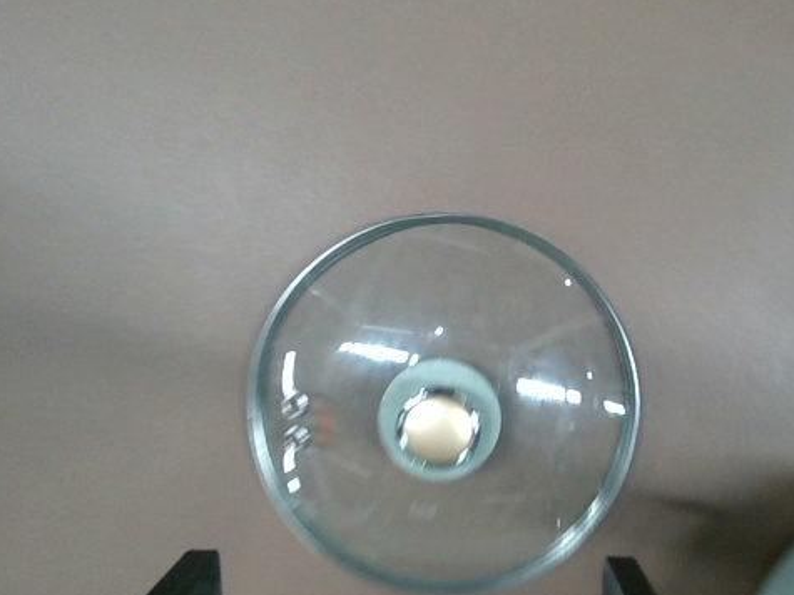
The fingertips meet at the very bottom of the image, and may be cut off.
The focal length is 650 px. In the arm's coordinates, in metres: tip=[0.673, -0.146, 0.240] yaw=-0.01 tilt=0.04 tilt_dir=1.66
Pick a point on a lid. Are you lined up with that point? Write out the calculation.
Lid: pixel (443, 401)
Going straight down, the gripper lands at: (437, 437)
Error right in the image ≈ 0.004 m
Error up in the image ≈ 0.020 m
Image right, in the arm's axes = (cos(yaw), sin(yaw)) = (cos(-0.01), sin(-0.01)) = (1.000, -0.010)
Image up, in the arm's axes = (-sin(yaw), cos(yaw)) = (0.010, 1.000)
Move = error right × image right + error up × image up = 0.004 × (1.000, -0.010) + 0.020 × (0.010, 1.000) = (0.004, 0.020) m
New position = tip + move = (0.673, -0.146) + (0.004, 0.020) = (0.677, -0.126) m
Length of the move = √(0.004² + 0.020²) = 0.02040 m
Lined up (within 0.02 m)? 0.02040 ≥ 0.02, so no
